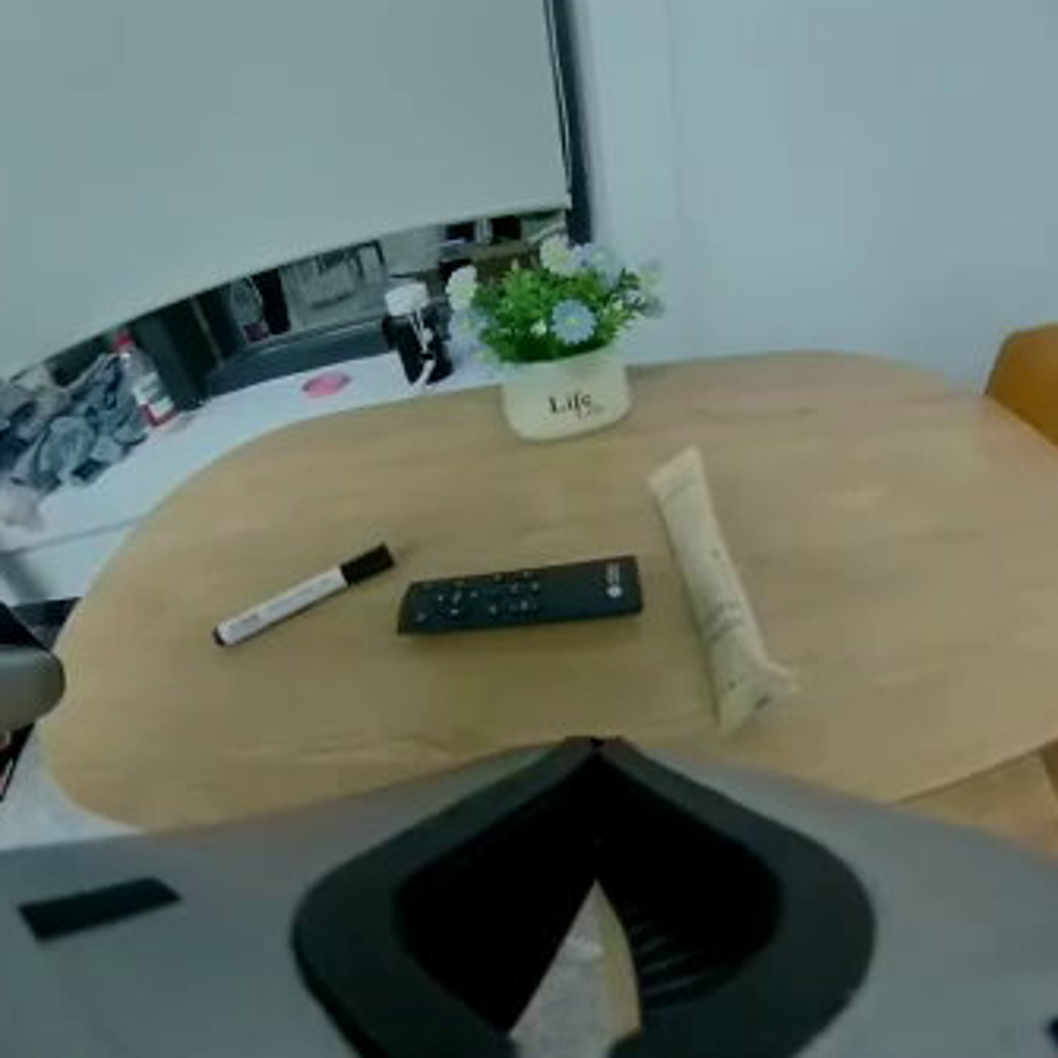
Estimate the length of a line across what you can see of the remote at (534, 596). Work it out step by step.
True span ≈ 15.0 cm
Endpoints: (400, 611), (638, 585)
Apparent span = √((638 − 400)² + (611 − 585)²) = 239 px
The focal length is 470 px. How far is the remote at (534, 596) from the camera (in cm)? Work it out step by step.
Depth = focal length × true span ÷ apparent span = 470 × 15.0 ÷ 239 = 29.5 cm
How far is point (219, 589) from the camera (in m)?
0.338
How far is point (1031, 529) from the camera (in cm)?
29.4
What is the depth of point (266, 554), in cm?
36.6
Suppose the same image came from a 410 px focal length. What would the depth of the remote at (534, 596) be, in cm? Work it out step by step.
Depth = focal length × true span ÷ apparent span = 410 × 15.0 ÷ 239 = 25.7 cm
